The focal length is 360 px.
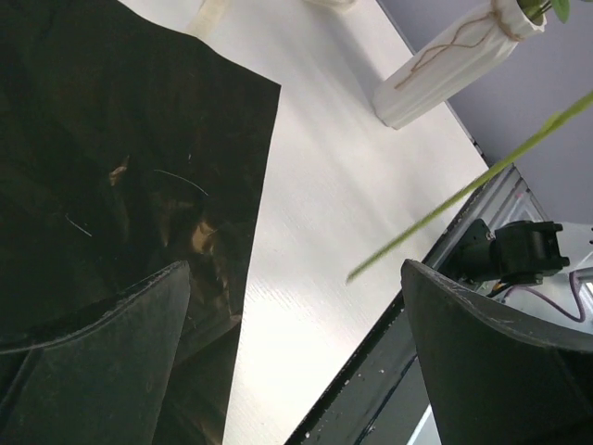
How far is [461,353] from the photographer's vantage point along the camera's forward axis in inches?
3.72

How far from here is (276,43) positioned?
53.2 centimetres

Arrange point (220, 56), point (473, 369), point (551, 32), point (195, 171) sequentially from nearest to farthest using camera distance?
point (473, 369)
point (195, 171)
point (220, 56)
point (551, 32)

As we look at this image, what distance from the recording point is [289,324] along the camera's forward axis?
0.430 m

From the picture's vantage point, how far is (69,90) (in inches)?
14.69

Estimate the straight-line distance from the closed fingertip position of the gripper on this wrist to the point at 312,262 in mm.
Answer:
320

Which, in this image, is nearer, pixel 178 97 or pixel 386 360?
pixel 178 97

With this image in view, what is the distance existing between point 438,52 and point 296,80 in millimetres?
200

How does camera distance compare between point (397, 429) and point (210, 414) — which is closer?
point (210, 414)

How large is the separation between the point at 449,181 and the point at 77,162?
1.891 ft

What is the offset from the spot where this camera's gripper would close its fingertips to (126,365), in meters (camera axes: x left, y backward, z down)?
(0.044, 0.055, 0.019)

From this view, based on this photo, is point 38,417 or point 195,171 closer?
point 38,417

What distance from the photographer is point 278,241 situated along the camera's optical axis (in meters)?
0.451

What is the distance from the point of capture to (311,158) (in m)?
0.510

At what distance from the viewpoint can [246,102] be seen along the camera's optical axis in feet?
1.571

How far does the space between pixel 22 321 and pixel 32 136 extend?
0.174m

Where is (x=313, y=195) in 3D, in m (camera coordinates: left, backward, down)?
(-0.019, -0.495, -0.041)

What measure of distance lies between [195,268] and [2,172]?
0.195 meters

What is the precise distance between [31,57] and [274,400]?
0.440 meters

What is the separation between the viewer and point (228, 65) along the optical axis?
1.573 feet

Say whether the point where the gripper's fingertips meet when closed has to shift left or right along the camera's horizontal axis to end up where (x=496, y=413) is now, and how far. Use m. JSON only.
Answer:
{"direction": "right", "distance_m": 0.045}

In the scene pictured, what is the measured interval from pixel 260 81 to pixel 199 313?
32.0 cm

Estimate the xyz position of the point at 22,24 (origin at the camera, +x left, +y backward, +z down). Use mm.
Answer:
(284, -369, -206)

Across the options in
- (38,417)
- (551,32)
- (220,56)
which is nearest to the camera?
(38,417)

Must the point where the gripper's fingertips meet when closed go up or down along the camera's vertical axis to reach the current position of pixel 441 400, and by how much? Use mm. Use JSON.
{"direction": "down", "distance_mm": 35}

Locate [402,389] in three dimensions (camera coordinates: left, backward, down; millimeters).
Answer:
(-137, -478, 218)

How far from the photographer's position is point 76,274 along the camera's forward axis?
336 mm
